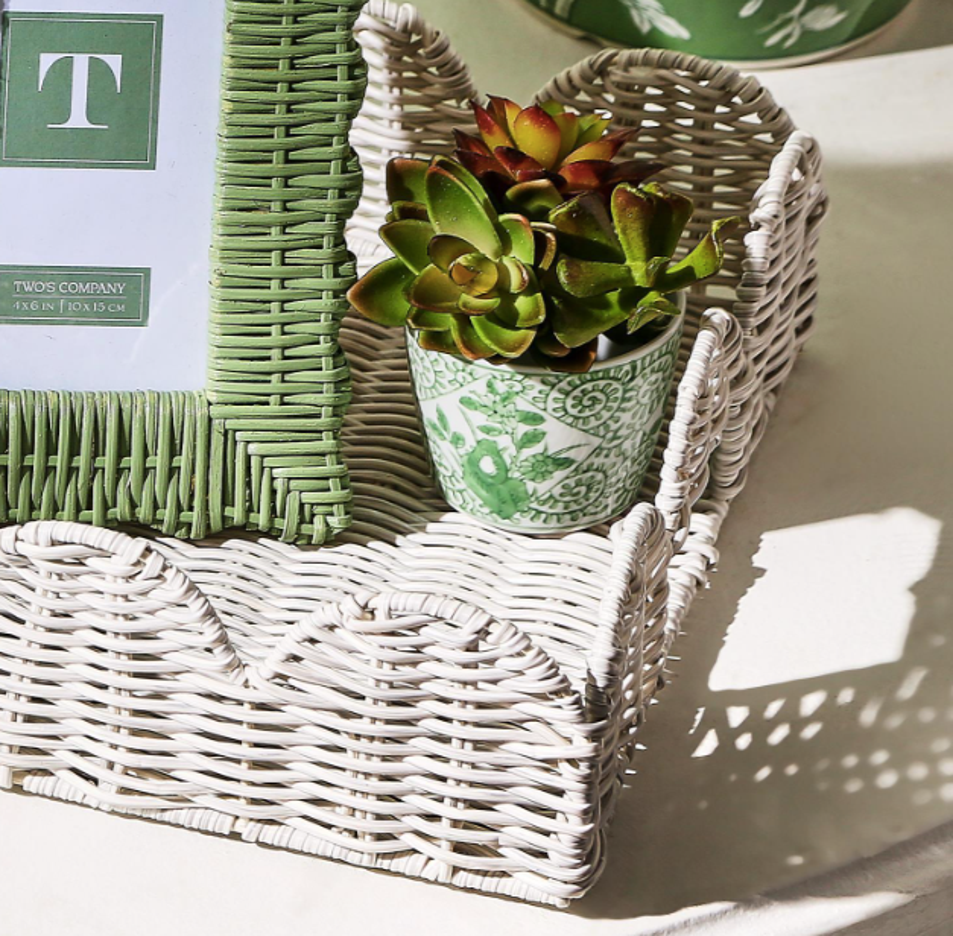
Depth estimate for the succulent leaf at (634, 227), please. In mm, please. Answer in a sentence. The estimated depth of the succulent leaf at (634, 227) from the camera is 695 mm.
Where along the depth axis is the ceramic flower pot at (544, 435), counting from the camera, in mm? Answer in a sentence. The z-distance from the camera to the ceramic flower pot at (544, 435) is 723 mm.
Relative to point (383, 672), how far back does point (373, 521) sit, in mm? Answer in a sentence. The additional distance from the camera to point (373, 521), beyond point (383, 672), is 125 mm.
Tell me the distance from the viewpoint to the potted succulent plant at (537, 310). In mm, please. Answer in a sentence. The potted succulent plant at (537, 310) appears at a camera distance of 692 mm.
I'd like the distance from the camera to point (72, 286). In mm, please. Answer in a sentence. The depth at point (72, 286) is 722 mm.
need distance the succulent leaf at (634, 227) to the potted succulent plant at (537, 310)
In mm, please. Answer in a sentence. The distance separating the succulent leaf at (634, 227) and the potted succulent plant at (537, 310) is roughly 44 mm.
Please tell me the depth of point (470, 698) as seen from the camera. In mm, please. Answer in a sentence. Point (470, 698) lies at roughly 634 mm from the camera.
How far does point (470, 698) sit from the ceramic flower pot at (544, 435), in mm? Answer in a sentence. Point (470, 698) lies at a distance from the ceramic flower pot at (544, 435) of about 124 mm.
